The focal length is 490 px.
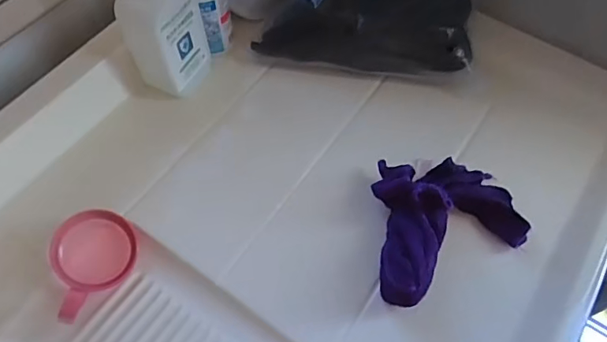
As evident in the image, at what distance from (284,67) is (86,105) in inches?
9.68

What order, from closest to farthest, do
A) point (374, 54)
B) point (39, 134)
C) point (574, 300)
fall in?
point (574, 300)
point (39, 134)
point (374, 54)

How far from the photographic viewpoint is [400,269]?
452mm

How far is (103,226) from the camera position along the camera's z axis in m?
0.517

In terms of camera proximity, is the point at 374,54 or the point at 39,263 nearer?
the point at 39,263

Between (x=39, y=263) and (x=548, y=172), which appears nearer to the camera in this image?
(x=39, y=263)

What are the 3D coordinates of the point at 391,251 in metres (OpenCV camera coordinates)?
(0.084, 0.077, 0.469)

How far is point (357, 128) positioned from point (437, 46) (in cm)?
13.5

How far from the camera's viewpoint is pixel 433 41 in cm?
58.9

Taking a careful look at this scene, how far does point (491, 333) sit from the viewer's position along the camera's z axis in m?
0.462

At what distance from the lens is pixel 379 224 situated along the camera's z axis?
0.514 meters

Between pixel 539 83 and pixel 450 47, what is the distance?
125 mm

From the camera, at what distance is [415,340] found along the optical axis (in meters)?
0.458

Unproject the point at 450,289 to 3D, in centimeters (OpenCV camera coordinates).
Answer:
(14.2, 11.5, 47.5)

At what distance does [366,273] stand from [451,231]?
0.097m

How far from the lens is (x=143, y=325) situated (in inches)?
19.11

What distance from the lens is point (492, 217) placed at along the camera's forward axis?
503mm

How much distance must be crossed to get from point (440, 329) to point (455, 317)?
1.9 cm

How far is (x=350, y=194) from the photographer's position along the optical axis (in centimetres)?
54.7

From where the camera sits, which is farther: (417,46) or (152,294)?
(417,46)

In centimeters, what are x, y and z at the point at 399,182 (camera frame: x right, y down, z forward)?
(9.4, 1.1, 48.5)

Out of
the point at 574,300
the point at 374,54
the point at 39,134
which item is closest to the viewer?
the point at 574,300

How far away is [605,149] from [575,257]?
156 mm
